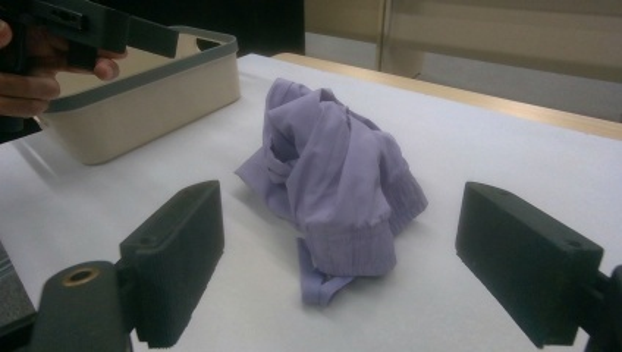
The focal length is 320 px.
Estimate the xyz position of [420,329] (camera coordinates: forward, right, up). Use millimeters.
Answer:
(209, 73, -101)

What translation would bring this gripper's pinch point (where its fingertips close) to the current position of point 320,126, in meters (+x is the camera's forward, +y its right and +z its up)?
(0.106, -0.002, 0.040)

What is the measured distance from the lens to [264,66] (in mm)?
616

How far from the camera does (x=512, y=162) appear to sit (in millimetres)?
345

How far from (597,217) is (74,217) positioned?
486 mm

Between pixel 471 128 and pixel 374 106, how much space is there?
0.134 meters

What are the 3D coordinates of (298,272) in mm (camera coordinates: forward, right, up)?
(251, -9, -76)

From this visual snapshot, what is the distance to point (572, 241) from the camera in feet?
0.207

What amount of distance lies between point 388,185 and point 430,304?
89mm

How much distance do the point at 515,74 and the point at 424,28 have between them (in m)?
0.458

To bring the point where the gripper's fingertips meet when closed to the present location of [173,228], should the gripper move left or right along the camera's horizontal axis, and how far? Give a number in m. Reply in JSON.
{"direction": "left", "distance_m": 0.039}

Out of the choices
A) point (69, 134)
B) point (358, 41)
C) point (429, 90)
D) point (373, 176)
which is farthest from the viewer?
point (358, 41)

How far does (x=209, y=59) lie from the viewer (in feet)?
1.411

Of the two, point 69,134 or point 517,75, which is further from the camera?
point 517,75

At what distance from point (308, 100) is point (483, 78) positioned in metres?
1.277

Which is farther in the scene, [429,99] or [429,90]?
[429,90]

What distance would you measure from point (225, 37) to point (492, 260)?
500 millimetres

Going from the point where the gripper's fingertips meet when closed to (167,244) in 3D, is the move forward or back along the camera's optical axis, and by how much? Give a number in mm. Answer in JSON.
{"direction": "back", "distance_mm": 47}

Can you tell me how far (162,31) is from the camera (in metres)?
0.265

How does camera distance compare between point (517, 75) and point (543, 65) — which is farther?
point (517, 75)

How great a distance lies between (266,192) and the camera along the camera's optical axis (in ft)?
0.955

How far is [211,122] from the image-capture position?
1.481 ft

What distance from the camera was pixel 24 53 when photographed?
0.211 metres

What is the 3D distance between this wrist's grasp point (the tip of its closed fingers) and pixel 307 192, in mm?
113

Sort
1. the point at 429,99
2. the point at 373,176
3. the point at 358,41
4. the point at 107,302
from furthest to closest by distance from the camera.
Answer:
the point at 358,41, the point at 429,99, the point at 373,176, the point at 107,302

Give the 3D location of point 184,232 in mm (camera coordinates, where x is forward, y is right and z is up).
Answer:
(72, -28, -13)

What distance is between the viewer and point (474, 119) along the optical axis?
42.0 centimetres
